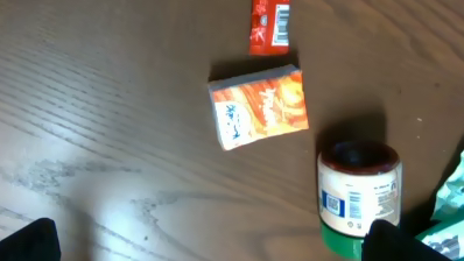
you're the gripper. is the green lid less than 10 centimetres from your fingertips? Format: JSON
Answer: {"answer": false}
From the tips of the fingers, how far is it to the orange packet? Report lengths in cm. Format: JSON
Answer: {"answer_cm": 20.6}
